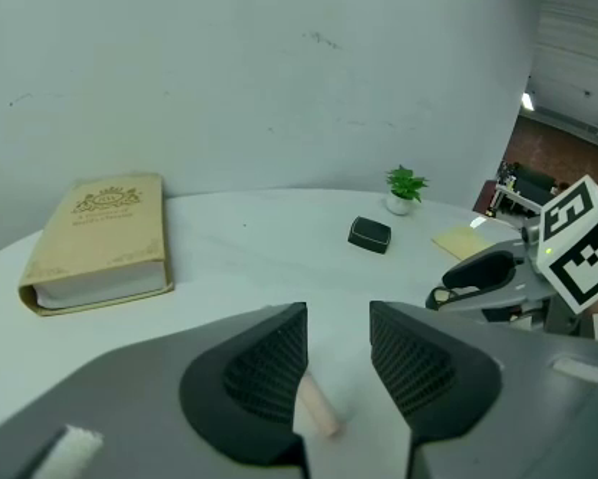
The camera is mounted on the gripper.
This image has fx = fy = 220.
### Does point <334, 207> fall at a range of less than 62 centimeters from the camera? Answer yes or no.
yes

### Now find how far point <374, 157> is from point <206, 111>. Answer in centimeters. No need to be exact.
44 centimeters

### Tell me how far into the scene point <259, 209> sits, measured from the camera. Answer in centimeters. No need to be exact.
39 centimeters

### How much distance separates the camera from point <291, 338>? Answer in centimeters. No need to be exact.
11 centimeters

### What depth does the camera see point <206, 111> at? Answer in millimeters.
315 millimeters

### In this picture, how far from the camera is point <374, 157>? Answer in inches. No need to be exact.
22 inches

